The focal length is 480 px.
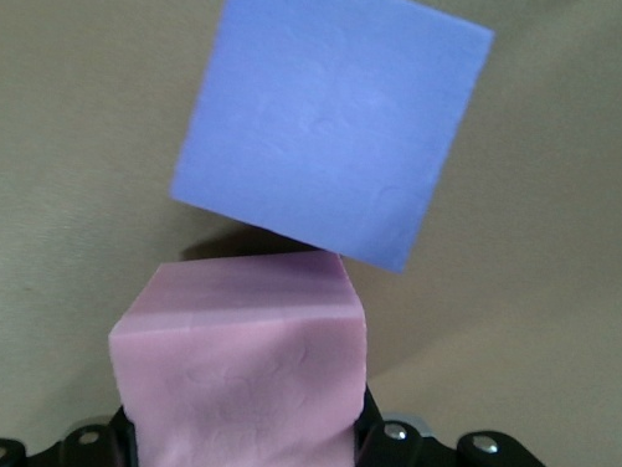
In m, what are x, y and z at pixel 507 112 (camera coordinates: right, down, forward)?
(0.068, -0.042, 0.168)

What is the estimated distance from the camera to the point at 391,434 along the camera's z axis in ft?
0.378

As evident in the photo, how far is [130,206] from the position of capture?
171 millimetres

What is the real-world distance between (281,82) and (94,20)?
0.094 meters

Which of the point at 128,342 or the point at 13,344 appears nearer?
the point at 128,342

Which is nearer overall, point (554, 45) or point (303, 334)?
point (303, 334)

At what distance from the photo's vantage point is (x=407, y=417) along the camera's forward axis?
0.613 feet

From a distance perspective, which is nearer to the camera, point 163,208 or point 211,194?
point 211,194

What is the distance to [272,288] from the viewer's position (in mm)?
131

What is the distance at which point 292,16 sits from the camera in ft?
0.326

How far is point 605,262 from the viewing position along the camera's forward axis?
18.3cm

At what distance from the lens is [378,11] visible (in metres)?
0.100

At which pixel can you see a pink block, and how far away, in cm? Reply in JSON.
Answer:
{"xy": [238, 389], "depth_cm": 11.4}

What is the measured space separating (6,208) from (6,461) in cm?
10.0

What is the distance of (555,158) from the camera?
0.566 feet

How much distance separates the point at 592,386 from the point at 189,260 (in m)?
0.163

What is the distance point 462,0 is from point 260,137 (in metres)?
0.100

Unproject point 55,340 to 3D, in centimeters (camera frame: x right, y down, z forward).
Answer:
(-9.8, 4.1, 18.1)
